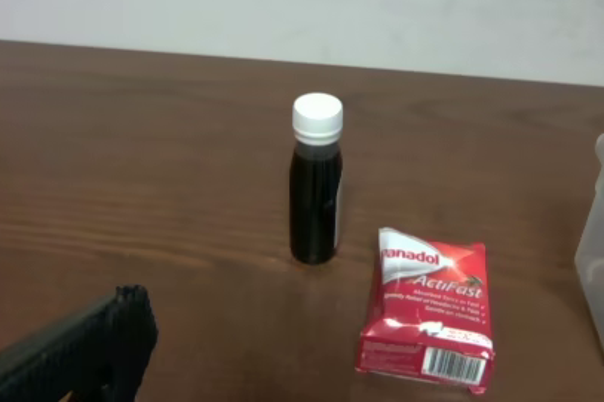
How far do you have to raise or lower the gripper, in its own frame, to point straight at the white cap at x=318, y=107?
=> 0.036 m down.
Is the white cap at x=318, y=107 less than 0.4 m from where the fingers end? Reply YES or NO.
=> YES.
